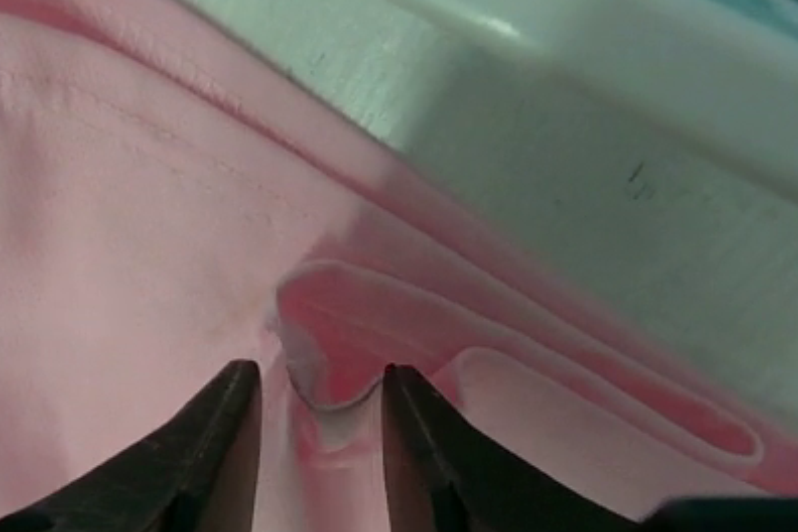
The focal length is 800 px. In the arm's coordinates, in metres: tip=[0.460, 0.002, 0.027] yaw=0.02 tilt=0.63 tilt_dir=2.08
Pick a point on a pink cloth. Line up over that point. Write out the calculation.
Pink cloth: pixel (1, 200)
Going straight down, the gripper lands at: (320, 352)
Error right in the picture ≈ -0.074 m
Error up in the picture ≈ 0.024 m
Picture right, in the arm's axes = (cos(yaw), sin(yaw)) = (cos(0.02), sin(0.02)) = (1.000, 0.020)
Picture up, in the arm's axes = (-sin(yaw), cos(yaw)) = (-0.020, 1.000)
Move = error right * picture right + error up * picture up = -0.074 * (1.000, 0.020) + 0.024 * (-0.020, 1.000) = (-0.074, 0.023) m
New position = tip + move = (0.460, 0.002) + (-0.074, 0.023) = (0.386, 0.025) m
Length of the move = sqrt((-0.074)^2 + 0.023^2) = 0.077 m
Lined up already (within 0.02 m)? 0.077 >= 0.02, so no
